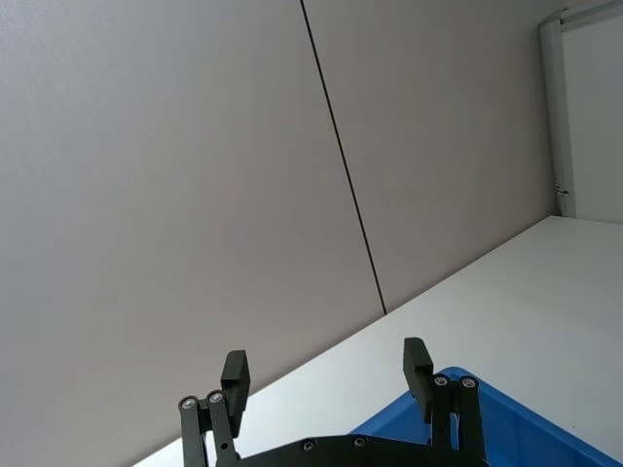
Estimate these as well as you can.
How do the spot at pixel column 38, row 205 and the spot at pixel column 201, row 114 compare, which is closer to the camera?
the spot at pixel column 38, row 205
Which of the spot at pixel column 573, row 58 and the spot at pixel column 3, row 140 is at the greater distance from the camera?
the spot at pixel column 573, row 58
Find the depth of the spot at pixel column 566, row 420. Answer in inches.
~13.9 inches
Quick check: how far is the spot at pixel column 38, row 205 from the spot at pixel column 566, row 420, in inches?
~21.5 inches
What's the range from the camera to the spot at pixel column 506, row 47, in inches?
~25.6 inches
